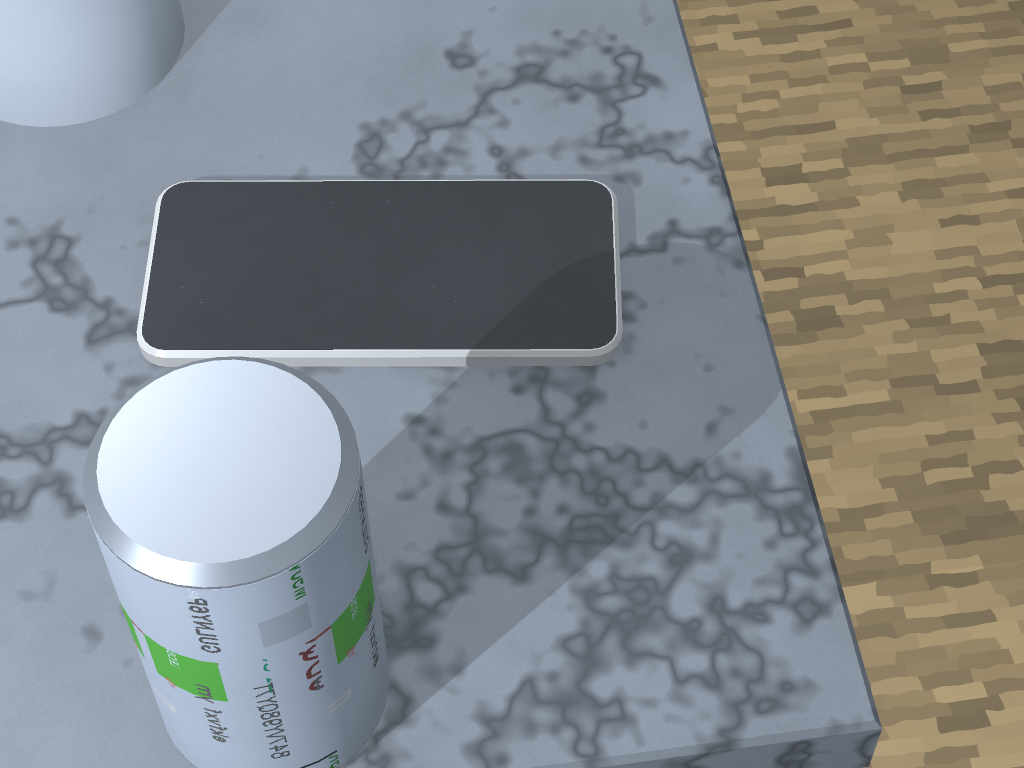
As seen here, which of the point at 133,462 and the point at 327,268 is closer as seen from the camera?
the point at 133,462

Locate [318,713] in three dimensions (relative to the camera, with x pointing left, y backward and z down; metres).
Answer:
(0.051, -0.492, 0.087)

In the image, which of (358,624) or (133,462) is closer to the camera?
(133,462)

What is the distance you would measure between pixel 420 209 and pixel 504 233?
0.031 metres

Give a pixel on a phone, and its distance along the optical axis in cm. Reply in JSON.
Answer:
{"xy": [384, 273], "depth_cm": 62.2}

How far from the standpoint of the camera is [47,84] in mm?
657

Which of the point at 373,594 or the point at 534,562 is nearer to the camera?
the point at 373,594

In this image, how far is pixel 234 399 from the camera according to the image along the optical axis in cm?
45.3

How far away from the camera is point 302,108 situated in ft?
2.226

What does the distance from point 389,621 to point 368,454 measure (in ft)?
0.198

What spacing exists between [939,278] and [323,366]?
4.023 ft

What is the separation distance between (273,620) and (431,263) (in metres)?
0.206

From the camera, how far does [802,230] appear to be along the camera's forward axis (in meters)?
1.777

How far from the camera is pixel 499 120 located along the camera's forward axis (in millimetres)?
674

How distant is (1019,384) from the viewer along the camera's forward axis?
5.475ft

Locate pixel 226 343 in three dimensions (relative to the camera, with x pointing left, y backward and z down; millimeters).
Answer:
(93, -606, -13)

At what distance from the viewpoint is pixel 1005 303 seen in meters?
1.723

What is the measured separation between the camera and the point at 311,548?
432 mm
